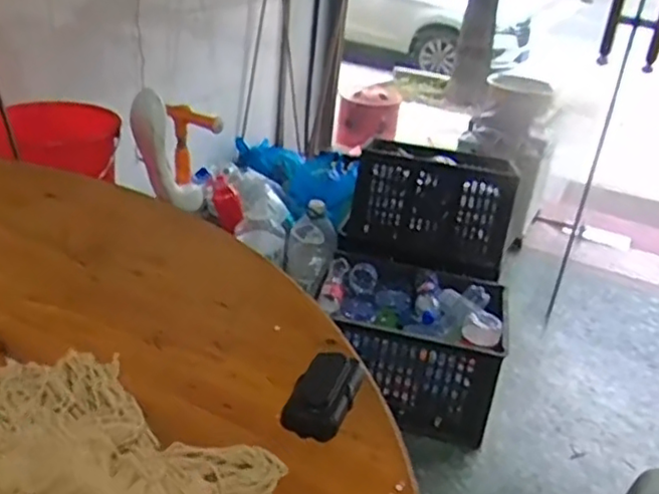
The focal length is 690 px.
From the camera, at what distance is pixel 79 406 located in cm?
55.6

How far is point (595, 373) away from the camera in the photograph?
6.701ft

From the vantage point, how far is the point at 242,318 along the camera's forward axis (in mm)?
740

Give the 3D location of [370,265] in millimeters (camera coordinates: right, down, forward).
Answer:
(101, 46, 1705)

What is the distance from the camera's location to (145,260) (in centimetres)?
81.5

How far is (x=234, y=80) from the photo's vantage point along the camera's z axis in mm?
2676

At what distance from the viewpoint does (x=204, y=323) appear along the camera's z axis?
2.397ft

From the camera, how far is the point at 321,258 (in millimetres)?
1934

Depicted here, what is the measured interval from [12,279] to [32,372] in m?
0.186

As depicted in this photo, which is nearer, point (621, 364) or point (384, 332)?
point (384, 332)

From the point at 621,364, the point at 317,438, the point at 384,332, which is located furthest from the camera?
the point at 621,364

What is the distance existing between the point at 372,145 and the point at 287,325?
49.78 inches

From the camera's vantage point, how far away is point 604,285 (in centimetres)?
256.1

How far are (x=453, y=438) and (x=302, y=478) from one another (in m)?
1.218

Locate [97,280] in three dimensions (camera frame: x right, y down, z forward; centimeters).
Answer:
(-26.0, 3.8, 77.7)

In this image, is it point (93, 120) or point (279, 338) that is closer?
point (279, 338)

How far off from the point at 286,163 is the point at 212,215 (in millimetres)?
510

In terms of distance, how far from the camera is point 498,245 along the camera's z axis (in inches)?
78.46

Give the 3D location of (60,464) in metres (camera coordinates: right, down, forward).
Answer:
(-0.167, 0.135, 0.428)

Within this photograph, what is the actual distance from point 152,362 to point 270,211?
1507 mm

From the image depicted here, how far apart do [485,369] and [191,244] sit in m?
0.953

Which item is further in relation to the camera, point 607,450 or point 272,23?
point 272,23

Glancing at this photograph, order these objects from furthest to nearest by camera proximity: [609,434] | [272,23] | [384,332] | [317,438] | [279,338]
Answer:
1. [272,23]
2. [609,434]
3. [384,332]
4. [279,338]
5. [317,438]
